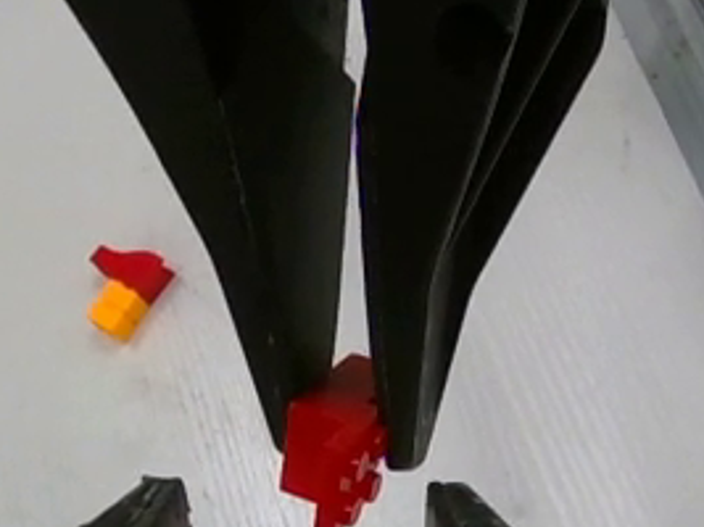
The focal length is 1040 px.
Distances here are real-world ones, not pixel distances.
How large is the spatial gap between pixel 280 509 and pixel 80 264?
0.157 m

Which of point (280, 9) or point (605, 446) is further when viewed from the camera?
point (605, 446)

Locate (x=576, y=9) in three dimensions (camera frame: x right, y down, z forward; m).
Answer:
(0.033, -0.038, 0.161)

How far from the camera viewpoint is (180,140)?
5.18 inches

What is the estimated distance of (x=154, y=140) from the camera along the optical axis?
0.437 feet

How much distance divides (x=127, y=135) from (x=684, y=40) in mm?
263

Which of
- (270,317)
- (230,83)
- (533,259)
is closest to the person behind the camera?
(230,83)

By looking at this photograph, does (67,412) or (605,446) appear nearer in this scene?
(605,446)

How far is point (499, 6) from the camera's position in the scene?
0.109m

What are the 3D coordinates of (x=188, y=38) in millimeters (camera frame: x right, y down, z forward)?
(-18, -25, 120)

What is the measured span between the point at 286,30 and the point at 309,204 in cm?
2.6

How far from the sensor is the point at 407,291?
13.9cm

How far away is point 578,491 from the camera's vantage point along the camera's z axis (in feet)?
1.304

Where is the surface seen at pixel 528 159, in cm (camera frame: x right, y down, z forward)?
(2.8, -1.6, 16.6)

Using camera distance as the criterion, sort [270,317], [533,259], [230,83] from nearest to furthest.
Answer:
[230,83], [270,317], [533,259]

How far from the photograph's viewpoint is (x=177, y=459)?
0.435 m

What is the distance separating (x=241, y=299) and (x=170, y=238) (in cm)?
34.4

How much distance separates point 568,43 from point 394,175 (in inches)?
1.99

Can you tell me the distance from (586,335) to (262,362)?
292 mm

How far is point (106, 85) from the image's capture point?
528 millimetres

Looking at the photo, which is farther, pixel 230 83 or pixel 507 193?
pixel 507 193

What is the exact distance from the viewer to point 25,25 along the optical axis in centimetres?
55.6

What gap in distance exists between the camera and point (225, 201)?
0.136 meters
